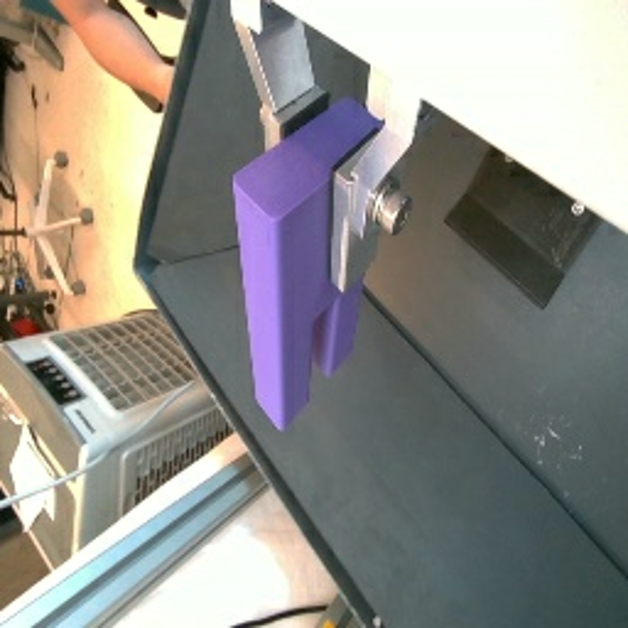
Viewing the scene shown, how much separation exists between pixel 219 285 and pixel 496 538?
1.324ft

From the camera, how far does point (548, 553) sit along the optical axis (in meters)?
0.390

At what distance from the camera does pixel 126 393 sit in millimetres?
960

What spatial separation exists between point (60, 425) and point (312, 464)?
0.691 meters

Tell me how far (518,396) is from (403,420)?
12.8 centimetres

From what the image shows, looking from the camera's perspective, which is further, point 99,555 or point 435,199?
point 435,199

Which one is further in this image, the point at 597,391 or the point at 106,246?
the point at 106,246

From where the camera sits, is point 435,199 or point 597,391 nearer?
point 597,391

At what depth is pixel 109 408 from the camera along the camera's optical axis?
901 millimetres

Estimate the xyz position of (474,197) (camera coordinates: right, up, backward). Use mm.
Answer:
(186, 97, -421)

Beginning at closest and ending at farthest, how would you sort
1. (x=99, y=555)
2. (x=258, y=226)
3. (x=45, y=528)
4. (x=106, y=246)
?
1. (x=258, y=226)
2. (x=99, y=555)
3. (x=45, y=528)
4. (x=106, y=246)

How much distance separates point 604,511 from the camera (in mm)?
392

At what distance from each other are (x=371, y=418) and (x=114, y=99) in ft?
6.418

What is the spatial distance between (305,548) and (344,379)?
184 mm

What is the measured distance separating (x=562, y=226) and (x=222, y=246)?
0.414m

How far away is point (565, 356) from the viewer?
0.396 metres

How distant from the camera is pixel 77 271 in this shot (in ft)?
7.441

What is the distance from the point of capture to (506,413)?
0.434m

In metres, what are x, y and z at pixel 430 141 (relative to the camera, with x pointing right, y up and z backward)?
(0.145, 0.152, -0.447)

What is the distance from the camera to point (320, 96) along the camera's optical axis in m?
0.132

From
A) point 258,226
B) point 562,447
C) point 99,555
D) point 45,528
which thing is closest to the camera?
point 258,226

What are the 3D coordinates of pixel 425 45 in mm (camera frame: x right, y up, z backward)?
(22, 38, -71)

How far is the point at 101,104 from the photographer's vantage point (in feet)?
6.332
